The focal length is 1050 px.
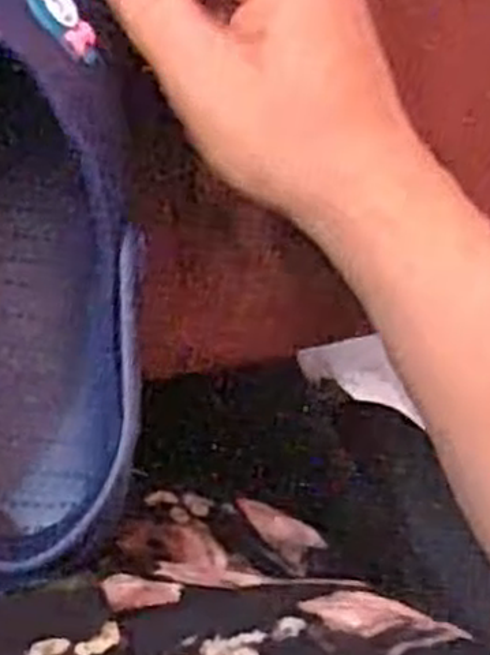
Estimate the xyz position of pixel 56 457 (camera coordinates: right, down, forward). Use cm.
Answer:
(-6.3, 4.4, 35.1)

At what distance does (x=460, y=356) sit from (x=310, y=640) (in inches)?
4.81

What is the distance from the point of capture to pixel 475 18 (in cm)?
41.0

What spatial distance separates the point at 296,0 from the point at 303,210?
2.27 inches

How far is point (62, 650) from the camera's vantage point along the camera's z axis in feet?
0.73

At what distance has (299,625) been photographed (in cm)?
22.0

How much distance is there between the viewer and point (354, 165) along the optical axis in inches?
12.05

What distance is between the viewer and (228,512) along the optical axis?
1.375ft

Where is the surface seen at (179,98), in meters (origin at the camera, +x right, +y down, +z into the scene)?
(-0.019, -0.065, 0.308)

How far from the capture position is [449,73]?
0.41 m

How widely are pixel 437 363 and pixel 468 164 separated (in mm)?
130

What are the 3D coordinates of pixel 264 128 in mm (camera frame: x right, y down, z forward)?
(5, -56, 306)

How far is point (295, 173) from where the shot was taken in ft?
1.01

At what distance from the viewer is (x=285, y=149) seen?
12.08 inches

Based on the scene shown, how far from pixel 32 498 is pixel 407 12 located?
22.7 centimetres

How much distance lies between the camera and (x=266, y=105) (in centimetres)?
30.4
